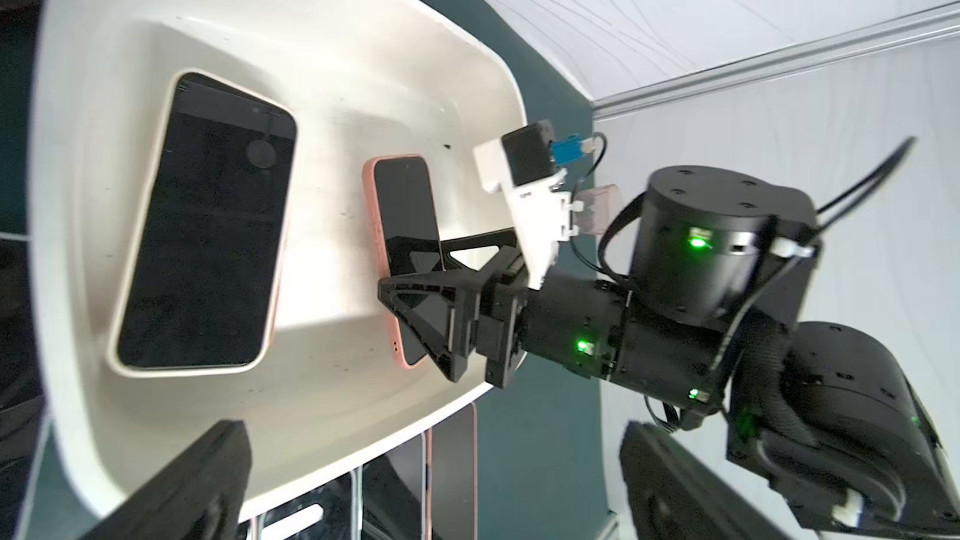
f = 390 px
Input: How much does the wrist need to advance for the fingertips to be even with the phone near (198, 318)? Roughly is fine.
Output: roughly 10 centimeters
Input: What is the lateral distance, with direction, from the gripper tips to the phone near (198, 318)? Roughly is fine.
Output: left by 12 centimeters
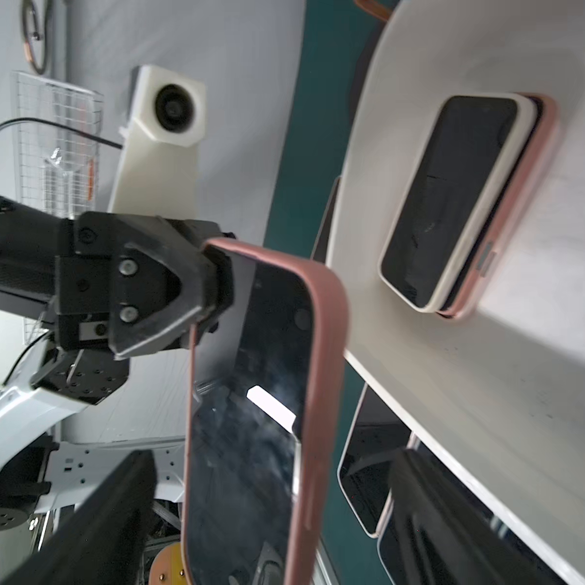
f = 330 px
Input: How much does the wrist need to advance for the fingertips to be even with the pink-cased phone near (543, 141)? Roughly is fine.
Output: roughly 16 centimeters
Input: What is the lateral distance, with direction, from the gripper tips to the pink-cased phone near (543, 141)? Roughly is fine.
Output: right by 17 centimeters
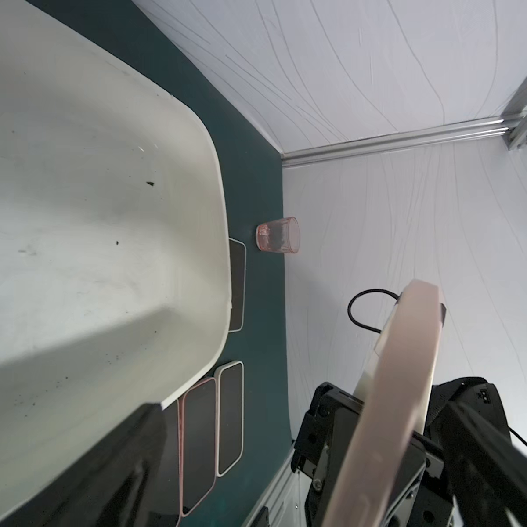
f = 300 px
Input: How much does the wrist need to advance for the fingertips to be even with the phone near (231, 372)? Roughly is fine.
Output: roughly 30 centimeters
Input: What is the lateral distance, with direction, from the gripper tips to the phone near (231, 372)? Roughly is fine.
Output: left by 12 centimeters
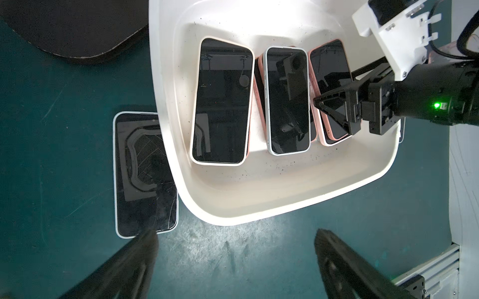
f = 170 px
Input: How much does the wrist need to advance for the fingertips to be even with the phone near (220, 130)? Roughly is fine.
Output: roughly 14 centimeters
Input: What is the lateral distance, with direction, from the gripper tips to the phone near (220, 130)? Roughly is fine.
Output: left by 2 centimeters
